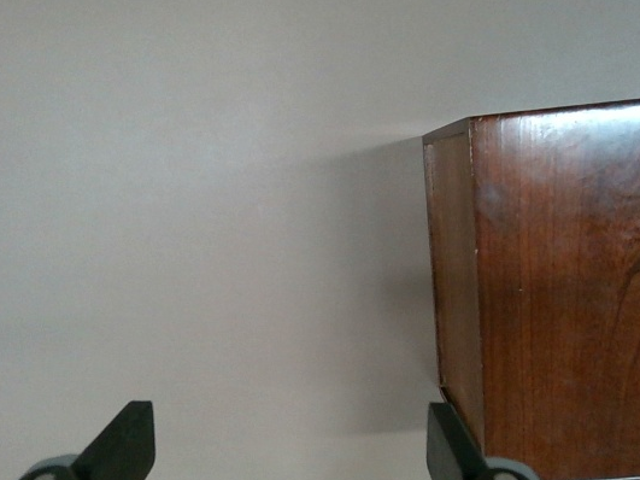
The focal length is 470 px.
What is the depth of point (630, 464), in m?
0.430
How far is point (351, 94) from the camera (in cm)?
58.9
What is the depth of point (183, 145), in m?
0.607
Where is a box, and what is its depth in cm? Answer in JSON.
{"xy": [581, 282], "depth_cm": 40.4}
